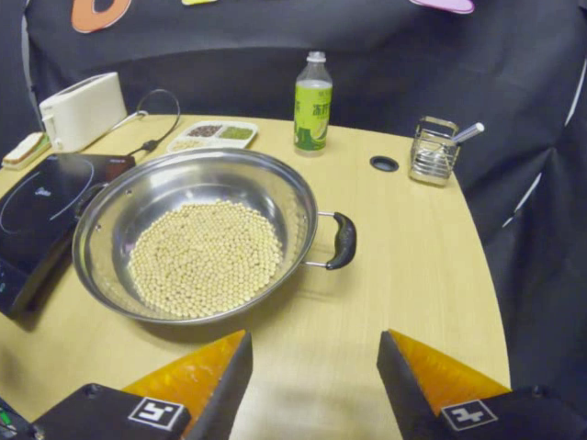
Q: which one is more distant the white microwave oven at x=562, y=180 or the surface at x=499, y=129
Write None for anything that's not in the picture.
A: None
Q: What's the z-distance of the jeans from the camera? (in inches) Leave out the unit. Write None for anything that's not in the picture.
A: None
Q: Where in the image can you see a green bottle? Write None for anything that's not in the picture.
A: x=311, y=107
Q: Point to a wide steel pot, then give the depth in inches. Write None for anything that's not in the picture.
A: x=197, y=231, 15 in
